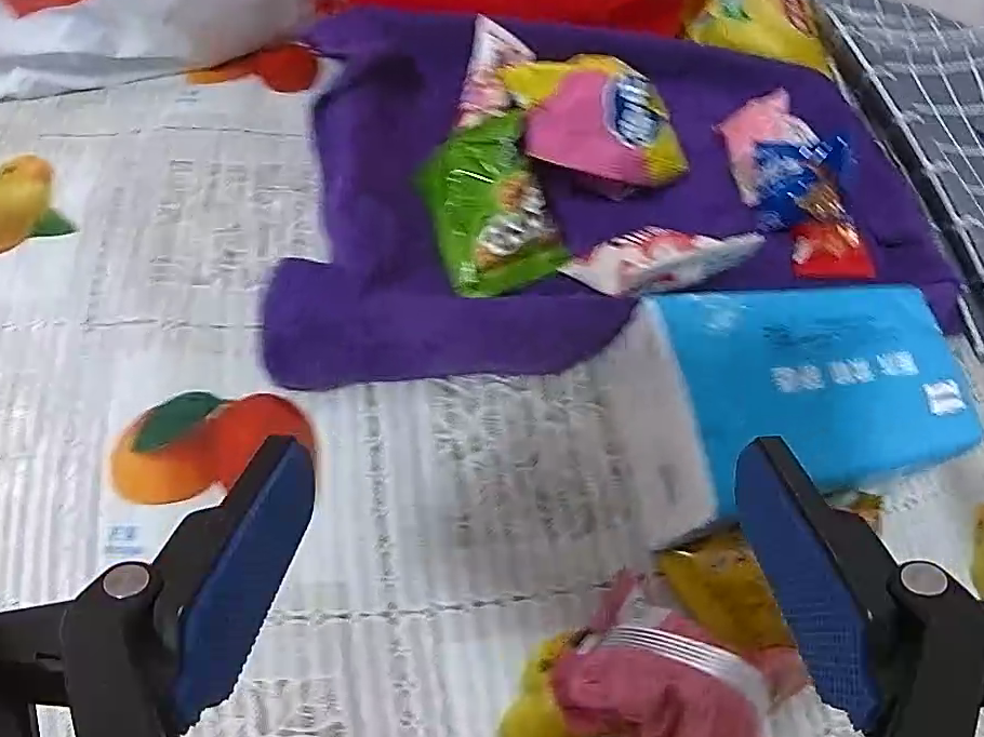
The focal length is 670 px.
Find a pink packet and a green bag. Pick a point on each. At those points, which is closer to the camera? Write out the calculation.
Pink packet: at (664, 704), depth ≈ 16.3 cm
Green bag: at (491, 211), depth ≈ 27.4 cm
Depths: 16.3 < 27.4
Closer to the camera: pink packet
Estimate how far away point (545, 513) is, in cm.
24.1
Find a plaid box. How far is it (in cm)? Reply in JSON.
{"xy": [972, 157], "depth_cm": 45.0}
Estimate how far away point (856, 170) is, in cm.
39.8
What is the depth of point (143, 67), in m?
0.327
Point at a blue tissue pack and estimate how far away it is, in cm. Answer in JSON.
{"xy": [821, 385], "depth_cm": 23.1}
